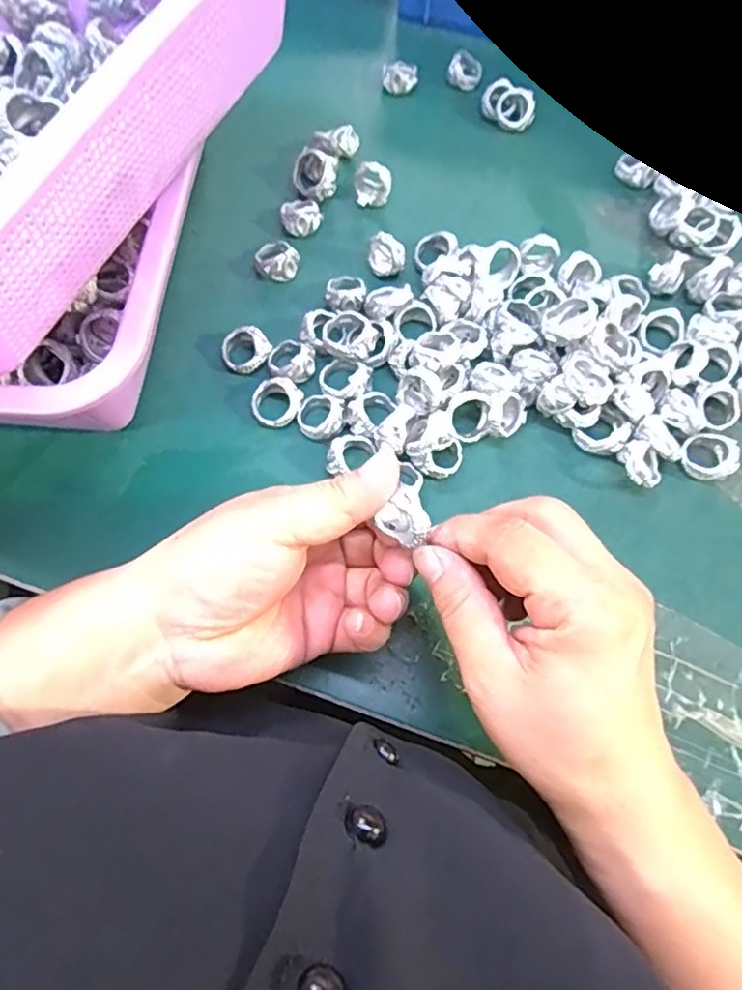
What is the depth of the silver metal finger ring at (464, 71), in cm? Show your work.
Endpoints: (464, 50), (464, 92)
Real size ≈ 3.0 cm
Size in pixels = 92 - 50 = 42 px
Focal length ≈ 600 px
Depth = focal length · real size / size in pixels = 600 · 3.0 / 42 = 42.9 cm
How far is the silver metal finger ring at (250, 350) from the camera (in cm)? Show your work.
Endpoints: (220, 349), (272, 349)
Real size ≈ 3.0 cm
Size in pixels = 272 - 220 = 52 px
Depth = focal length · real size / size in pixels = 600 · 3.0 / 52 = 34.6 cm
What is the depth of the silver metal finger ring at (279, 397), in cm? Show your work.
Endpoints: (250, 402), (303, 402)
Real size ≈ 2.9 cm
Size in pixels = 303 - 250 = 53 px
Depth = focal length · real size / size in pixels = 600 · 2.9 / 53 = 32.8 cm
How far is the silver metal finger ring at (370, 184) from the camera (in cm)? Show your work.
Endpoints: (373, 161), (373, 208)
Real size ≈ 3.1 cm
Size in pixels = 208 - 161 = 47 px
Depth = focal length · real size / size in pixels = 600 · 3.1 / 47 = 39.6 cm
